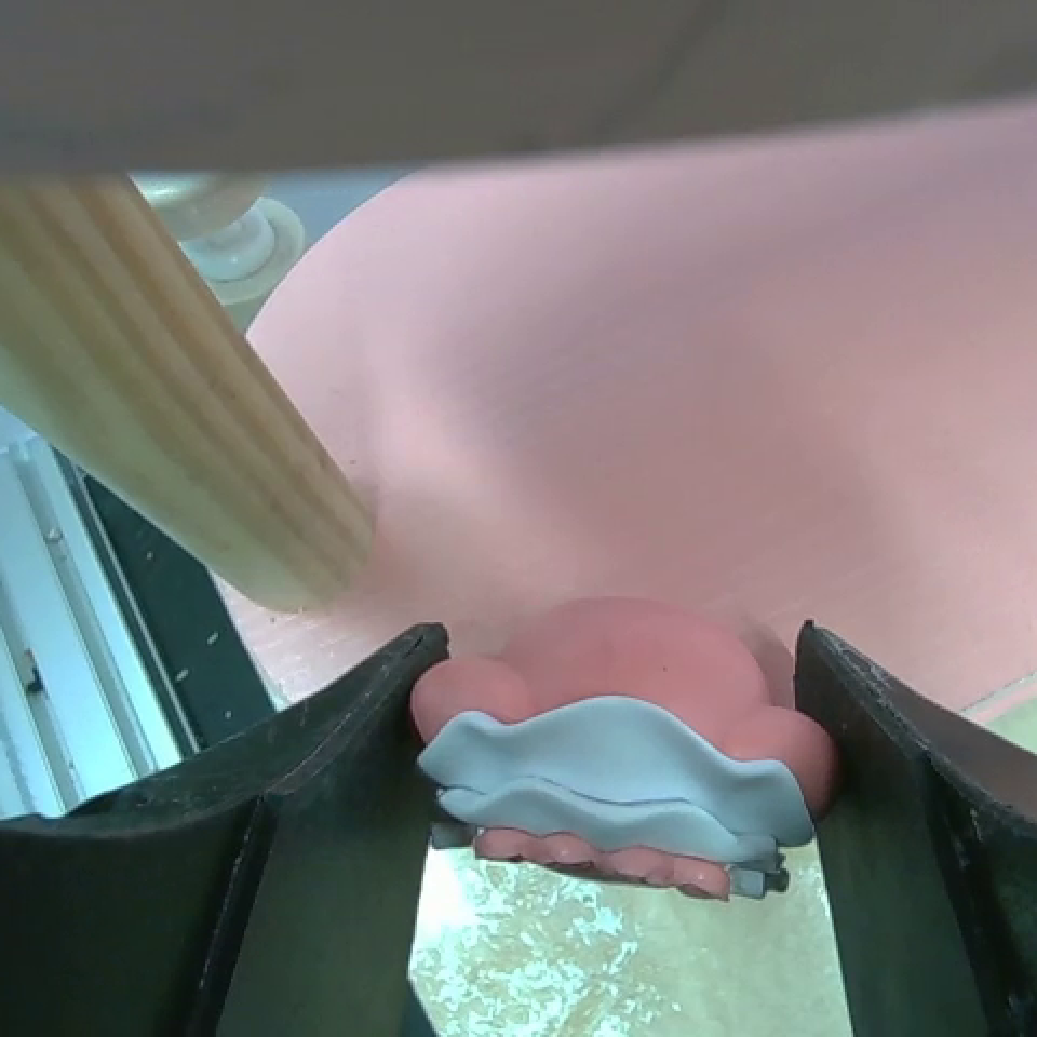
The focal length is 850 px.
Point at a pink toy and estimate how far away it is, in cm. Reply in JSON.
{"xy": [621, 746], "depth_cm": 10.2}
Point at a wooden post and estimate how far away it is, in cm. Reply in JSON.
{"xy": [63, 301], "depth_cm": 9.2}
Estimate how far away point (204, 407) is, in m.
0.117
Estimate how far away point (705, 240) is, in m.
0.203
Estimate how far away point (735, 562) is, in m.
0.169
